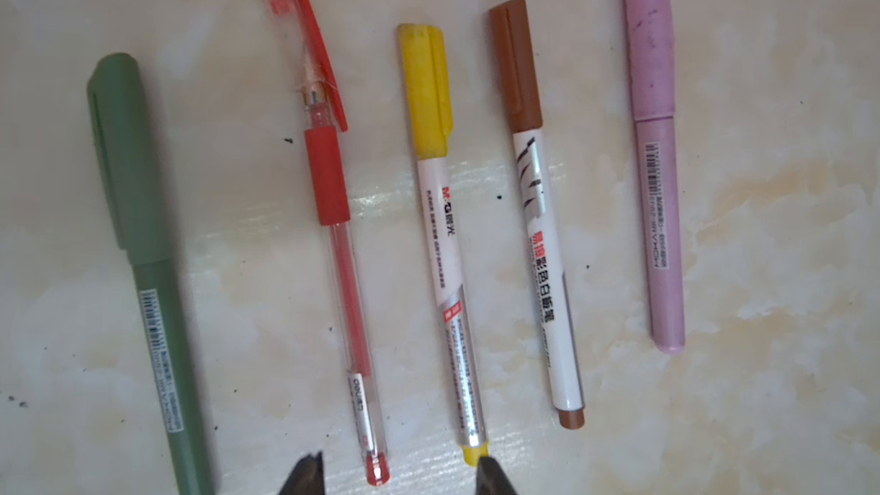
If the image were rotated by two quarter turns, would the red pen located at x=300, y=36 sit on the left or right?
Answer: Right
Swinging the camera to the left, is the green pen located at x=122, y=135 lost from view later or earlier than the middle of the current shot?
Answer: Later
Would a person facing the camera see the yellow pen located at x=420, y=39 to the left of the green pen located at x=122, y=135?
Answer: Yes
